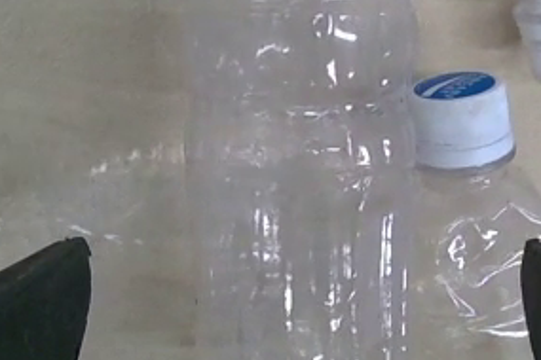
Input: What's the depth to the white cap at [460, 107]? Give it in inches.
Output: 8.3
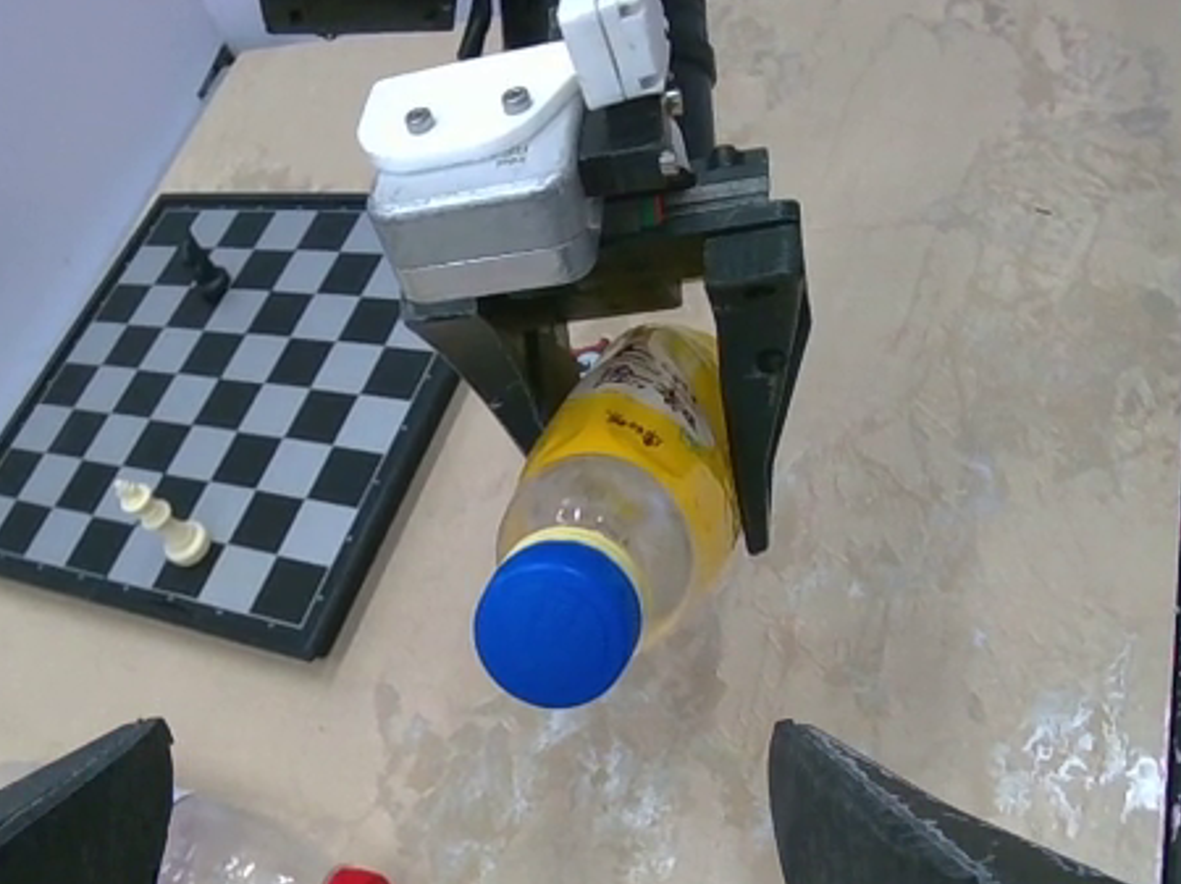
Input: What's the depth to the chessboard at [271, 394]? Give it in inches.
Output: 23.9
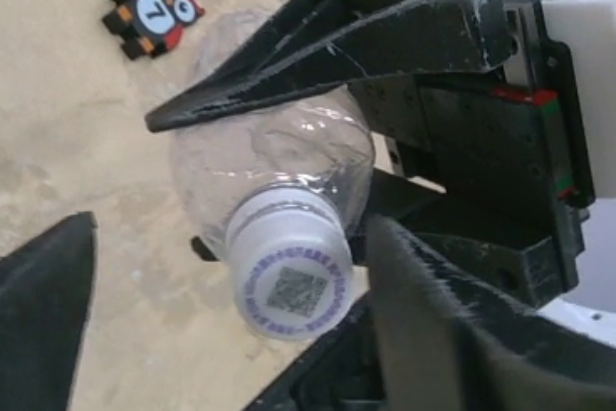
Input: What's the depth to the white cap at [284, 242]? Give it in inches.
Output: 6.1
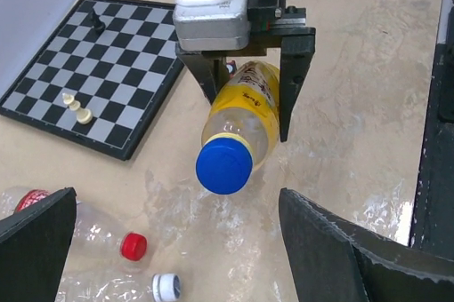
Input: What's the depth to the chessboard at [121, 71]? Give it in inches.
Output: 23.4
